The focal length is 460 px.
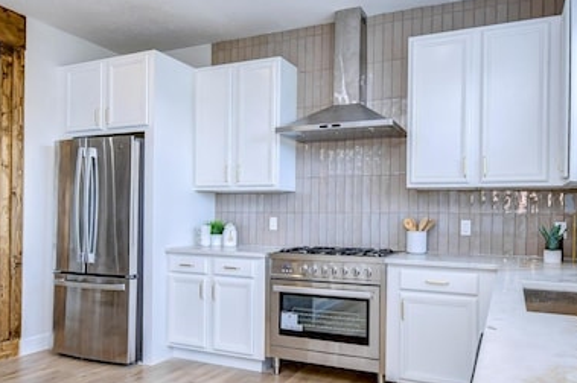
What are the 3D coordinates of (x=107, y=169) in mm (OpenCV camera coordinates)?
(-1319, -158, 3506)

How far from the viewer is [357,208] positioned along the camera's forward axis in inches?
138

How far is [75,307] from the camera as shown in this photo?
359cm

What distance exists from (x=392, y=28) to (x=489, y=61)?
35.6 inches

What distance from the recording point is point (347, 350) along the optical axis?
2.94 m

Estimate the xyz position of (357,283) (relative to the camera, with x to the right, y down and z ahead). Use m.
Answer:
(0.44, 0.59, 2.90)

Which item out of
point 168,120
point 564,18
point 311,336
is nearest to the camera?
point 564,18

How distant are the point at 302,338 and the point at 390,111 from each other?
5.74 ft

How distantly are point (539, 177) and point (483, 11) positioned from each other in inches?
49.7

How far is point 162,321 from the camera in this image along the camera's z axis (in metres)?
3.54

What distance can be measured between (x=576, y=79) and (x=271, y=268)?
2134 millimetres

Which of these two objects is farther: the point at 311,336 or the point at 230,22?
the point at 230,22

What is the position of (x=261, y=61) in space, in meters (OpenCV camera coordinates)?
(-0.20, -1.00, 3.60)

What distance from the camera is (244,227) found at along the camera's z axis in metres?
3.99

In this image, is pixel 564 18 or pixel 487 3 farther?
pixel 487 3

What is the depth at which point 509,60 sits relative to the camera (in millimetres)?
2741

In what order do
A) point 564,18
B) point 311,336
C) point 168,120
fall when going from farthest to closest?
point 168,120 > point 311,336 > point 564,18

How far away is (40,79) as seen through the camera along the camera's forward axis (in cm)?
386

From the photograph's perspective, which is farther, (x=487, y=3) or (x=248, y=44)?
(x=248, y=44)

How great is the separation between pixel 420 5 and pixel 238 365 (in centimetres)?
291

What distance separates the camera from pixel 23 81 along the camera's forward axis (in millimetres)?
3741

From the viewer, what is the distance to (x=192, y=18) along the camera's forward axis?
3.71m

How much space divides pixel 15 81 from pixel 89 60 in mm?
734
